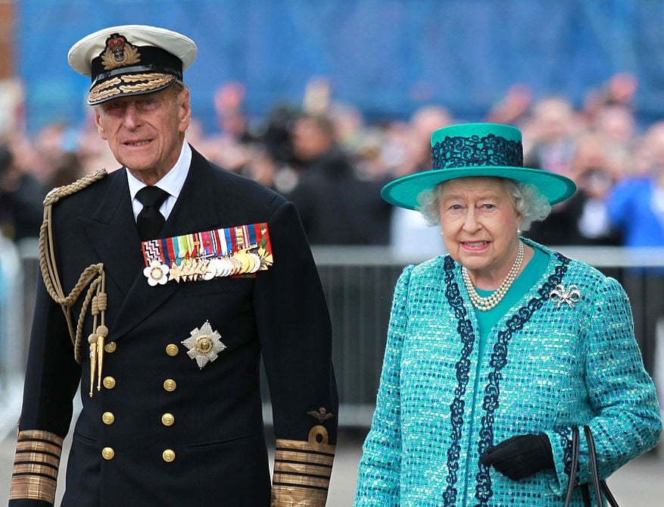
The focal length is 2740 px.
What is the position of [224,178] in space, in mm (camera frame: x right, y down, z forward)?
(-324, -226, 8258)

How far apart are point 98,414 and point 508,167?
54.8 inches

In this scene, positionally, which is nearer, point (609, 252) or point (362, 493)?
point (362, 493)

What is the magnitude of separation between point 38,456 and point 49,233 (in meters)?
0.67

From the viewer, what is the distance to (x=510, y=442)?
732cm

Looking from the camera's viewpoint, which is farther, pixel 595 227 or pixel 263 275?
pixel 595 227

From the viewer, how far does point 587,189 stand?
19953mm

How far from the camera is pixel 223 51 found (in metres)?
27.0

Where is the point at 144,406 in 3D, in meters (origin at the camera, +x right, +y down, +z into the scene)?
(-0.53, 0.44, 7.80)

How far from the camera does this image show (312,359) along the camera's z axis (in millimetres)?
8047

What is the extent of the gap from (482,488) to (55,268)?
157 centimetres

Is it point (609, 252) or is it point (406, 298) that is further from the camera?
point (609, 252)

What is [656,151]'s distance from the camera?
1917cm

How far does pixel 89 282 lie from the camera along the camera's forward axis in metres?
8.02

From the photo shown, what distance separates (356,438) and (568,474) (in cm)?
1151

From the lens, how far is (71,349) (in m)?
8.33

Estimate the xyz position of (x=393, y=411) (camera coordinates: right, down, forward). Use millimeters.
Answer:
(178, 456, 7934)

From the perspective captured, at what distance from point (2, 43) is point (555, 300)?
983 inches

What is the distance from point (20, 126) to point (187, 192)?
19.0 metres

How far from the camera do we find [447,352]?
7.69 m

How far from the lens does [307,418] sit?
7988 millimetres
